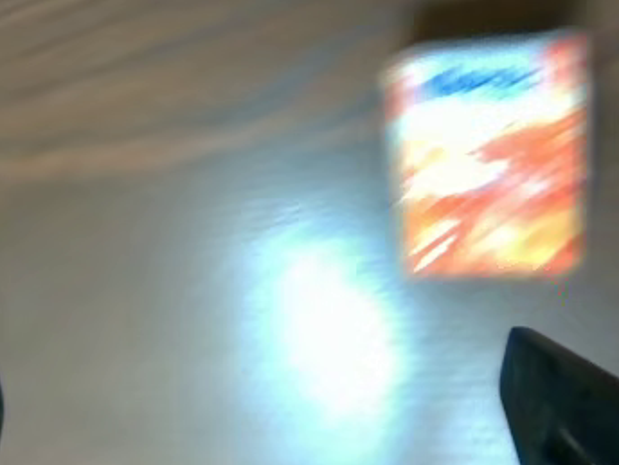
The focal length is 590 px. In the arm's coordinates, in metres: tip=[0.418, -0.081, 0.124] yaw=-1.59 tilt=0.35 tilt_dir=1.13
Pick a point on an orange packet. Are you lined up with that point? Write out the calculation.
Orange packet: at (486, 96)
Going straight down, the gripper lands at: (353, 172)
Gap right in the image ≈ 0.040 m
Gap up in the image ≈ 0.036 m
Image right, in the arm's axes = (cos(yaw), sin(yaw)) = (cos(-1.59), sin(-1.59)) = (-0.019, -1.000)
Image up, in the arm's axes = (-sin(yaw), cos(yaw)) = (1.000, -0.019)
Move = gap right · image right + gap up · image up = 0.040 · (-0.019, -1.000) + 0.036 · (1.000, -0.019) = (0.035, -0.041) m
Goal = tip + move = (0.418, -0.081) + (0.035, -0.041) = (0.453, -0.122) m
Distance to move = √(0.035² + (-0.041)²) = 0.054 m
Lined up (within 0.02 m)? 0.054 ≥ 0.02, so no
